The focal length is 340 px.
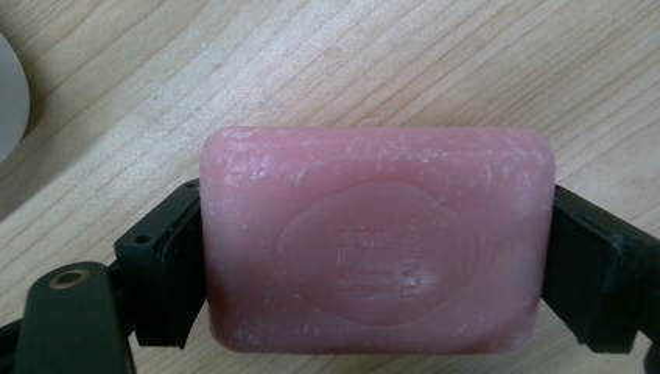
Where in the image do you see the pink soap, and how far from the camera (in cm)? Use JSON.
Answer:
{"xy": [377, 240], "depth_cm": 6.4}

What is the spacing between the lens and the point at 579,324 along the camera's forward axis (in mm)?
67

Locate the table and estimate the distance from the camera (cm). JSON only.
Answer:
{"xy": [435, 70], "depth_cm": 9.2}

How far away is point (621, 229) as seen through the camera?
62 millimetres

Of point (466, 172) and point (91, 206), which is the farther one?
point (91, 206)

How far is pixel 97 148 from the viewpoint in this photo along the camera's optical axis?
0.321 ft

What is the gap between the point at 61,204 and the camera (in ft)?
0.331

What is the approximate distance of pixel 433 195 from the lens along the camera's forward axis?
0.062m

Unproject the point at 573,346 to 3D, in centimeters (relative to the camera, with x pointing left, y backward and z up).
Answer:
(-7.6, -10.5, -5.0)

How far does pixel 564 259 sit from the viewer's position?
6.9 centimetres

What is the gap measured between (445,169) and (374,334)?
0.036m

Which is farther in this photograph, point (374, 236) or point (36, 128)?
point (36, 128)

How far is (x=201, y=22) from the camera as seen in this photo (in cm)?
9.2

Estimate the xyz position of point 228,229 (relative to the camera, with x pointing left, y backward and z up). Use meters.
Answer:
(0.020, -0.065, -0.008)

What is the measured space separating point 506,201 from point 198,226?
0.211ft

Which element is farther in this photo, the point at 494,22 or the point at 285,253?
the point at 494,22

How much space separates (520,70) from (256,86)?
0.073 metres

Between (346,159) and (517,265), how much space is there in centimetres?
4.1

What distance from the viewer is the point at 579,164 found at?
0.314 feet
